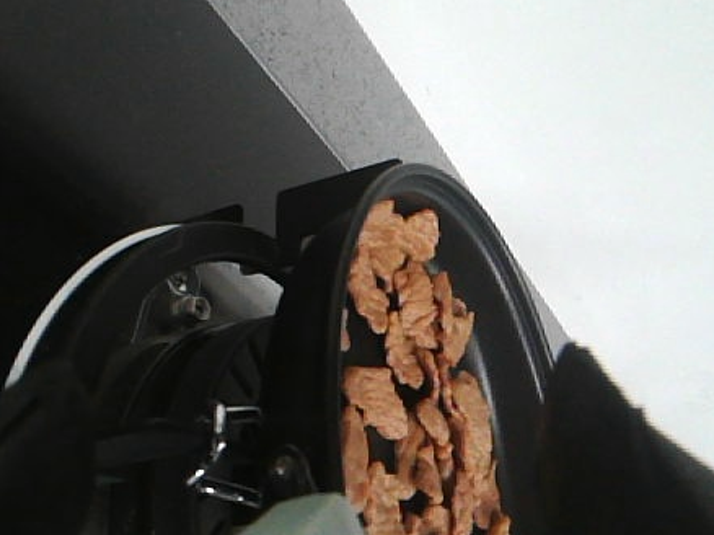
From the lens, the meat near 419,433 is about 227 millimeters away.
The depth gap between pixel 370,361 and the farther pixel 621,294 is 398 millimeters.
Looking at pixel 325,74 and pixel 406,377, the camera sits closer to pixel 406,377.
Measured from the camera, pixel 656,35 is 413 millimeters away.
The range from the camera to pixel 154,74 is 272 millimeters.
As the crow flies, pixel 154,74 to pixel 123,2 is 25 millimeters.
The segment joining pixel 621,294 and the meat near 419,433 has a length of 431 millimeters.
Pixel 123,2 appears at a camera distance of 265 millimeters.
